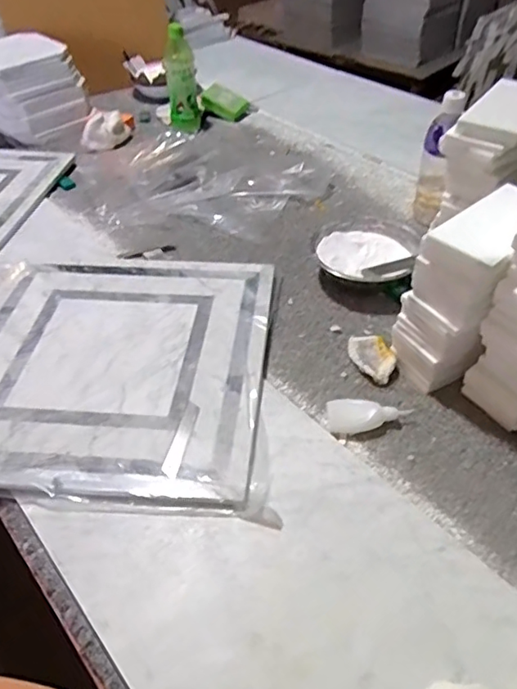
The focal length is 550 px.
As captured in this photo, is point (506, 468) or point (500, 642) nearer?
point (500, 642)

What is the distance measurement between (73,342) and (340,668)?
1.639 ft

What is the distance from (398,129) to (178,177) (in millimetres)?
506

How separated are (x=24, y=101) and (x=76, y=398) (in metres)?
0.844

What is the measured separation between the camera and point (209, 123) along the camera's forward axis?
127.6 centimetres

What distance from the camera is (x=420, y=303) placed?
0.628 meters

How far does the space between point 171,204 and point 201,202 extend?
2.21 inches

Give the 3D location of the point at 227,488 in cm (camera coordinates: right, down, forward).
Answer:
(-3.3, 15.0, 57.2)

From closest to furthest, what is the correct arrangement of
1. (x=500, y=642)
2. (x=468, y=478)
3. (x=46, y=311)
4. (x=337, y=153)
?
(x=500, y=642), (x=468, y=478), (x=46, y=311), (x=337, y=153)

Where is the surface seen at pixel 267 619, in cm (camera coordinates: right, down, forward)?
(0.8, 24.2, 48.3)

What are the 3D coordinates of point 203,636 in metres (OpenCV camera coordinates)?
(-0.048, 0.253, 0.477)

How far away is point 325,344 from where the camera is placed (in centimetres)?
75.2

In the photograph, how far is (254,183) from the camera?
3.502ft

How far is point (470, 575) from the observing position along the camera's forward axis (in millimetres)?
504

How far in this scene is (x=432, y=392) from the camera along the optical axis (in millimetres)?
681

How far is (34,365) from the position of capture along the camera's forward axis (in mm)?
706

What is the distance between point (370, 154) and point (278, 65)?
546mm

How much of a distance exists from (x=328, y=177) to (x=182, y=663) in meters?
0.865

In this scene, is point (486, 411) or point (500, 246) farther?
point (486, 411)

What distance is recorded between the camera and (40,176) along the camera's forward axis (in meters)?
1.086

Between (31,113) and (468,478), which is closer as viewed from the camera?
(468,478)

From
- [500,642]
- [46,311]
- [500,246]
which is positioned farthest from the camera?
[46,311]

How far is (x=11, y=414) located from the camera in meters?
0.650
